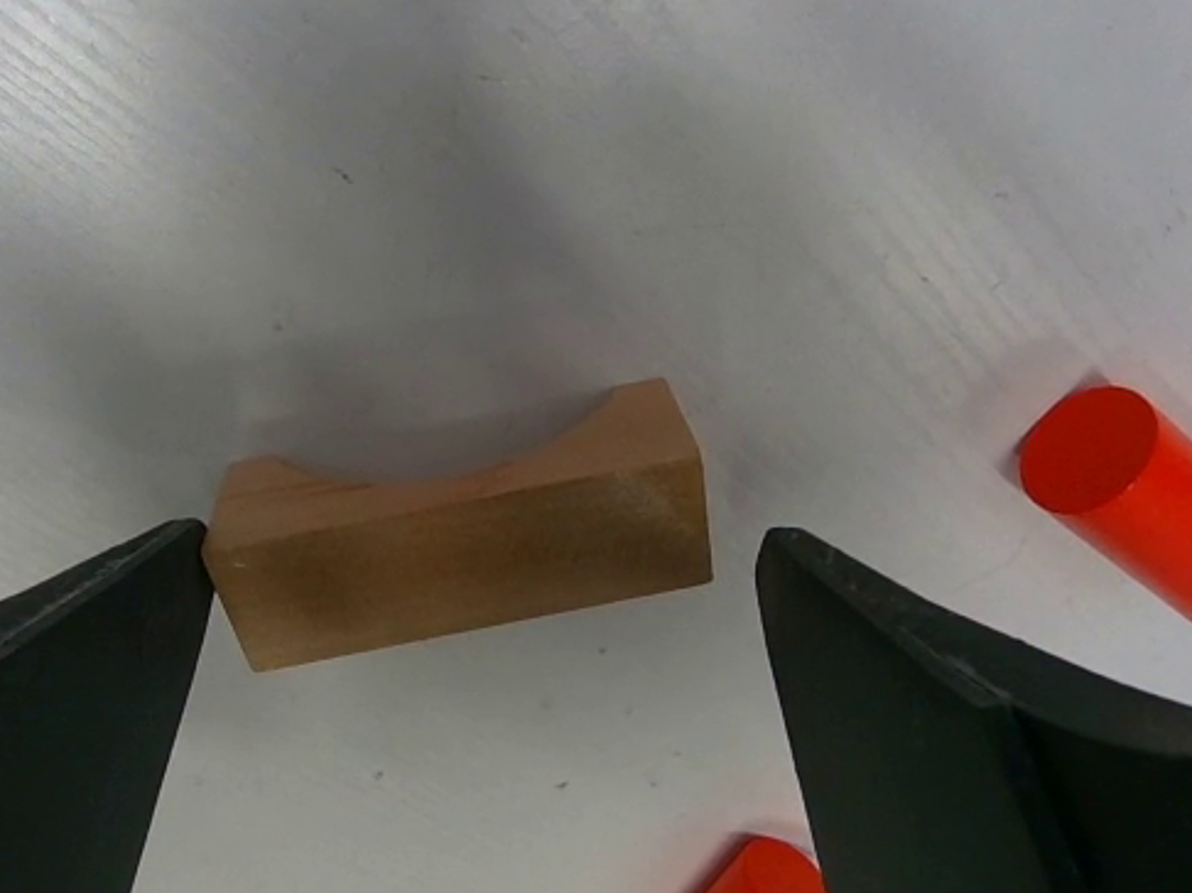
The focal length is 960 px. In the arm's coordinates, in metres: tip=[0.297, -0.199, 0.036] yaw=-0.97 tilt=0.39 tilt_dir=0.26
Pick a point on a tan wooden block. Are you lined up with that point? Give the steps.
Tan wooden block: at (329, 567)
Spot straight below the gripper: (484, 543)
Gap right in the image ≈ -0.023 m
Gap up in the image ≈ 0.001 m
Image right, in the arm's axes = (cos(yaw), sin(yaw)) = (cos(-0.97), sin(-0.97)) = (0.565, -0.825)
Image up, in the arm's axes = (-sin(yaw), cos(yaw)) = (0.825, 0.565)
Move = gap right × image right + gap up × image up = -0.023 × (0.565, -0.825) + 0.001 × (0.825, 0.565) = (-0.012, 0.020) m
Goal = tip + move = (0.297, -0.199) + (-0.012, 0.020) = (0.285, -0.179) m
Distance to move = √((-0.012)² + 0.020²) = 0.023 m
Lined up (within 0.02 m)? 0.023 ≥ 0.02, so no
